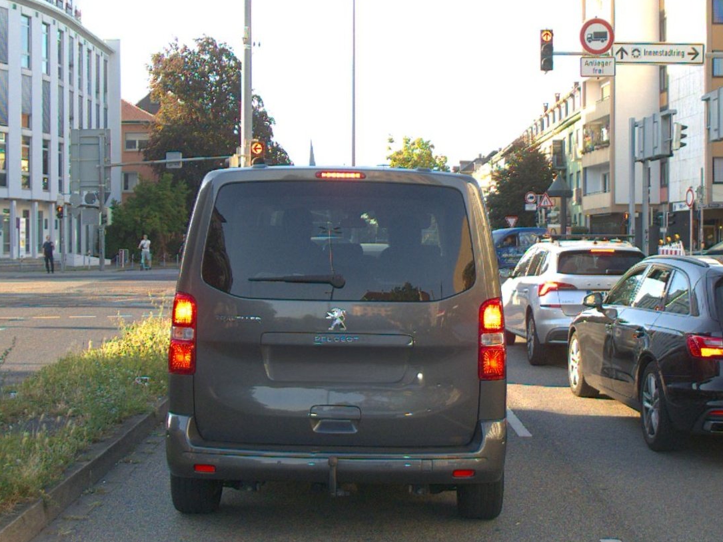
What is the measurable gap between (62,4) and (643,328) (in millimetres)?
75156

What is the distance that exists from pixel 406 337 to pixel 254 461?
3.16 feet

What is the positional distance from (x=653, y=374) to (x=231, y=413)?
12.9 ft

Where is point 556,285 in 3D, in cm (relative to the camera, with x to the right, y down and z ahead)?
(242, 17, 1330)

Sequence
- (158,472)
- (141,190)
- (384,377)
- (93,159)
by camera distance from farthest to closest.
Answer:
(141,190)
(93,159)
(158,472)
(384,377)

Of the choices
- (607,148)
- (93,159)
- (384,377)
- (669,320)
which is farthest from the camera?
(607,148)

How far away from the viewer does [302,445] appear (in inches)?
216

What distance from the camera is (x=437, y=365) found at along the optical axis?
216 inches

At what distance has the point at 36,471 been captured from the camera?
242 inches

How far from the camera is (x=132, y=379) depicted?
9.99 m

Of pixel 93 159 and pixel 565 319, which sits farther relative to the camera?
pixel 93 159

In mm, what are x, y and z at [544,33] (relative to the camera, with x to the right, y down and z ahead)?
(3772, -4654, 21914)

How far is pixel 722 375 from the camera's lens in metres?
7.33

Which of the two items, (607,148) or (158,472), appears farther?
(607,148)

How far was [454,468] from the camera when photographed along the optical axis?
17.8 feet

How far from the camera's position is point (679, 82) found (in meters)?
63.0

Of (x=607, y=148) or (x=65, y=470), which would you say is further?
(x=607, y=148)

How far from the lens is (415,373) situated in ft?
18.0

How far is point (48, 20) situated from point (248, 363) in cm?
6932

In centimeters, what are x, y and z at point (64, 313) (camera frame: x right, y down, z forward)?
(-623, 85, 2276)

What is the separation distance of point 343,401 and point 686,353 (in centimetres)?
306

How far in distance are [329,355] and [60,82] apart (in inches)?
2807

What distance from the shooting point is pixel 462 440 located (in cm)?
553
